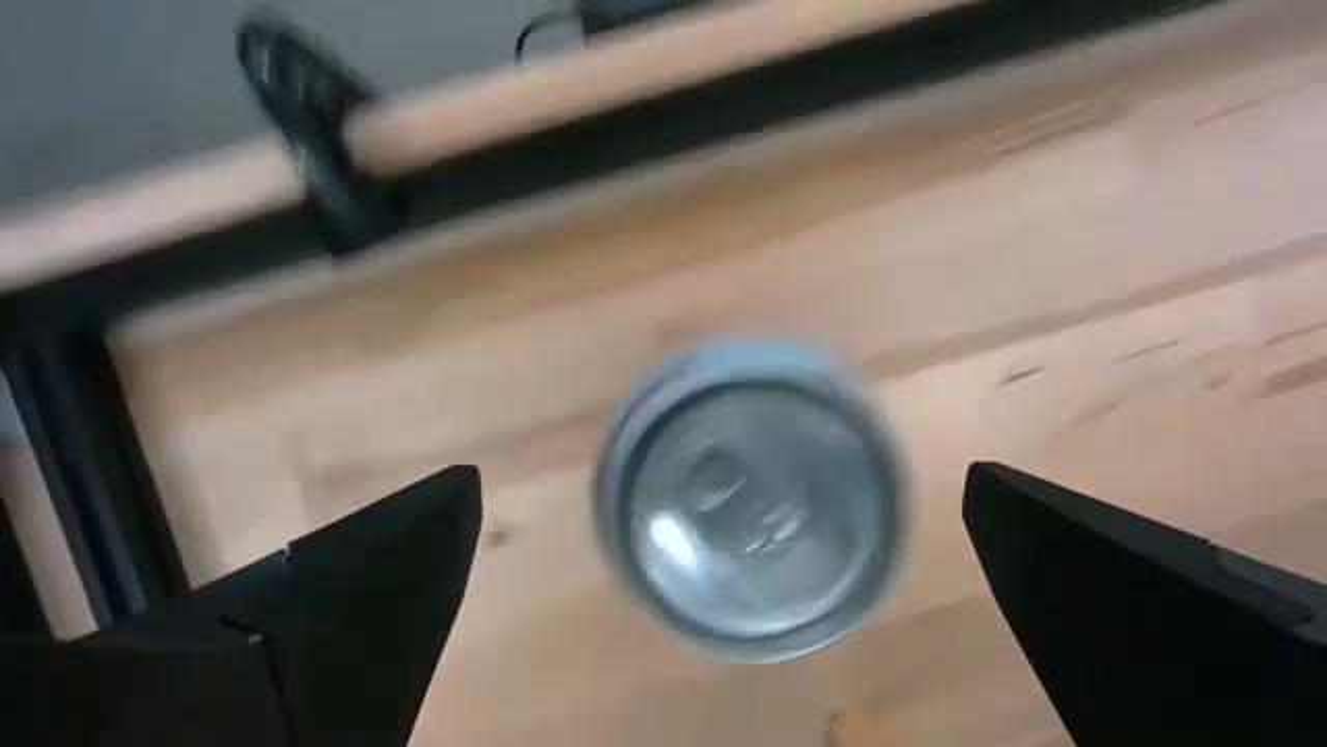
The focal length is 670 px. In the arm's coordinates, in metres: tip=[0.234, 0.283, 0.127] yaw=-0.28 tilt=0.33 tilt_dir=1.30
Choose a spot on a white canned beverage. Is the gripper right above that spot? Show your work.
White canned beverage: at (749, 486)
Spot straight below the gripper: (723, 482)
Offset right in the picture ≈ 0.005 m
Offset up in the picture ≈ -0.001 m
Picture right, in the arm's axes = (cos(yaw), sin(yaw)) = (cos(-0.28), sin(-0.28)) = (0.961, -0.276)
Picture up, in the arm's axes = (-sin(yaw), cos(yaw)) = (0.276, 0.961)
Move = offset right × picture right + offset up × picture up = 0.005 × (0.961, -0.276) + (-0.001) × (0.276, 0.961) = (0.005, -0.002) m
New position = tip + move = (0.234, 0.283) + (0.005, -0.002) = (0.239, 0.281) m
Distance to move = √(0.005² + (-0.002)²) = 0.005 m
Lined up (within 0.02 m)? 0.005 < 0.02, so yes
